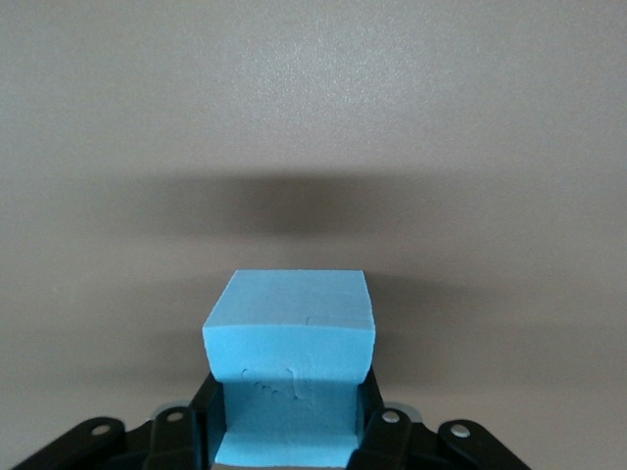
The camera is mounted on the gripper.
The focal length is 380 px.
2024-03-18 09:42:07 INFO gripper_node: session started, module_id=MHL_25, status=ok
distance from camera to the point at (473, 83)? I need it in metres.
Answer: 0.152m
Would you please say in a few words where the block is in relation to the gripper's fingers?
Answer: Between the two black fingers
which one is more distant the point at (177, 94) or the point at (101, 297)
Answer: the point at (101, 297)
Give the depth of the point at (222, 149) relative to the camera. I need it in metres.
Answer: 0.161m
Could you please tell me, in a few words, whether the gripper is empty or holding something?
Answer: Holding something
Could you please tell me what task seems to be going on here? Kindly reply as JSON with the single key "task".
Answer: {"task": "gripping and holding a blue block"}
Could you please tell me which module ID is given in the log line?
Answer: The module ID in the log line is MHL_25.
Between the point at (29, 258) and the blue block seen at (291, 343), which is nearer the lens?
Answer: the blue block seen at (291, 343)
